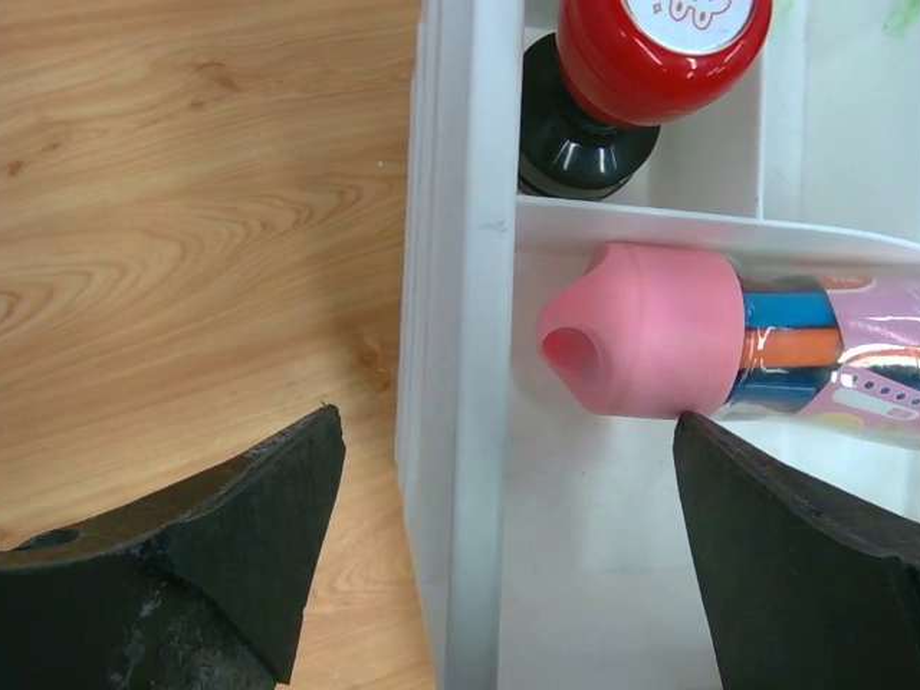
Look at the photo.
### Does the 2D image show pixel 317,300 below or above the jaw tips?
above

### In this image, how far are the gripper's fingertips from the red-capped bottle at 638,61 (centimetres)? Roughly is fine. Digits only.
8

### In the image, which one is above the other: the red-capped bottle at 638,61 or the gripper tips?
the red-capped bottle at 638,61

